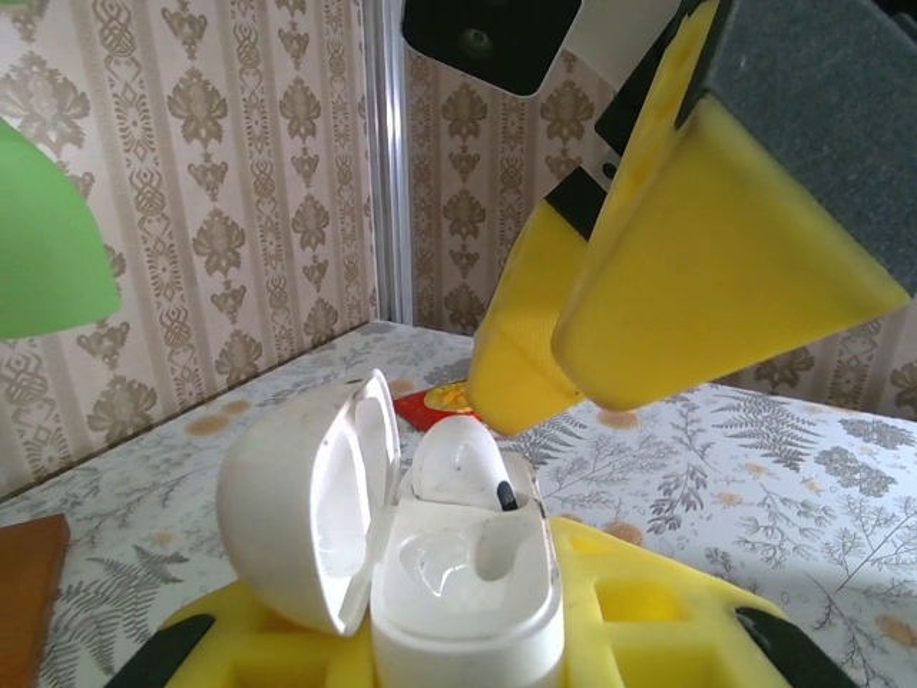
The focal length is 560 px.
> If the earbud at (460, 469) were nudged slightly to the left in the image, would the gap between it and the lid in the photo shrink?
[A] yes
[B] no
A
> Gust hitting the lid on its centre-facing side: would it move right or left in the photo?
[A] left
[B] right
A
